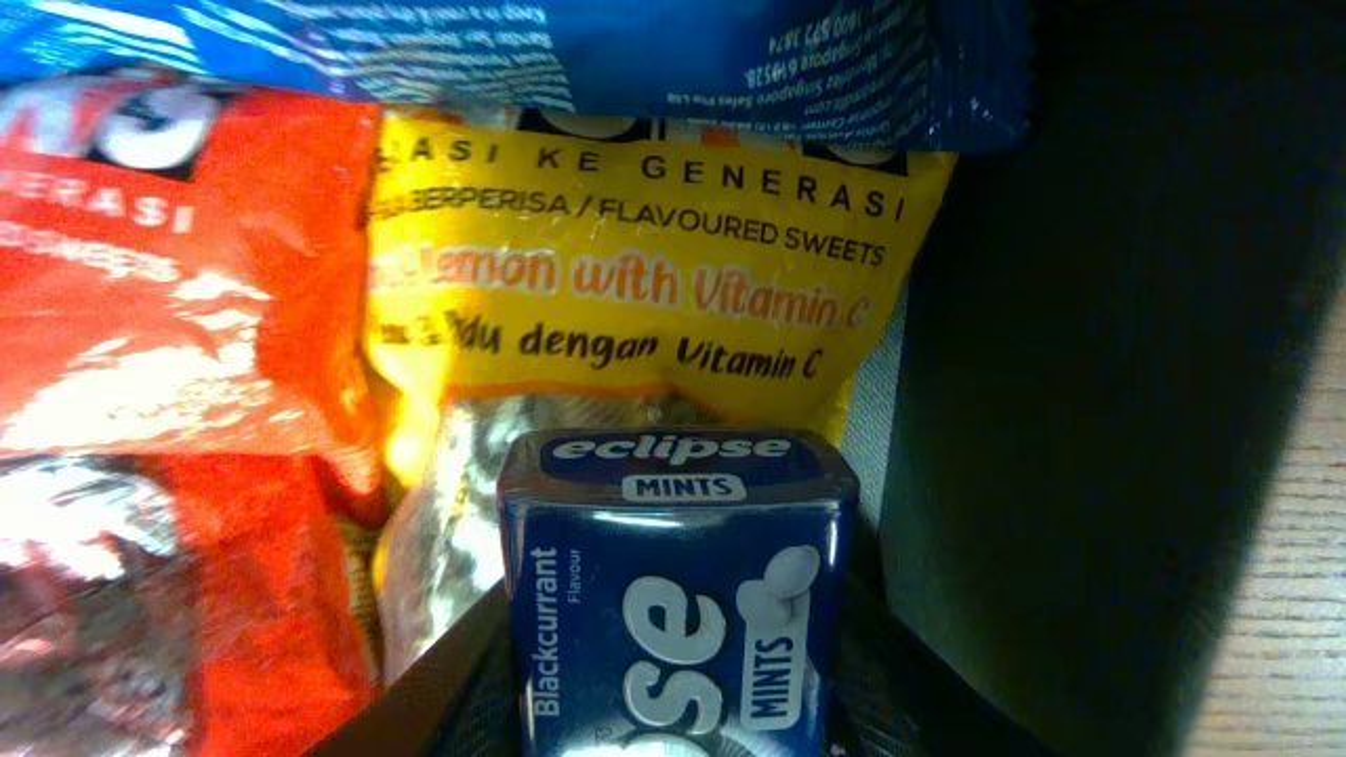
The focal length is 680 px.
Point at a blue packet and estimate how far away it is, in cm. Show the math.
Position in the image: (676, 528)
Endpoints: (510, 592), (838, 592)
Apparent span = 838 - 510 = 328 px
True span ≈ 3.4 cm
Distance = focal length · true span / apparent span = 680 · 3.4 / 328 = 7.0 cm
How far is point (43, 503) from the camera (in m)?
0.094
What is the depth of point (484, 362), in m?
0.088
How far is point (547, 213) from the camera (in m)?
0.084
